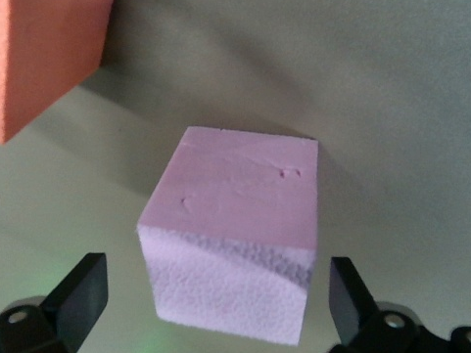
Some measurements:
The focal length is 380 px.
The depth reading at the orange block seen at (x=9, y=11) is 9 cm.
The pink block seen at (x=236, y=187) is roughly 6 cm across.
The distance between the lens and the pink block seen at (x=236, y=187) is 14 cm.
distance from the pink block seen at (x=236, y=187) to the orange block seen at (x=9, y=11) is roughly 9 cm
